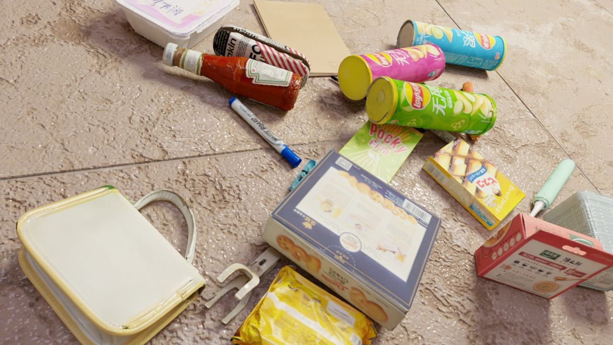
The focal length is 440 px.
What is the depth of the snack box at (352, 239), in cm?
54.3
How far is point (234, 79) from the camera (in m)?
0.635
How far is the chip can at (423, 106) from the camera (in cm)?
70.1
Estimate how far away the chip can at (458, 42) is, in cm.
88.3
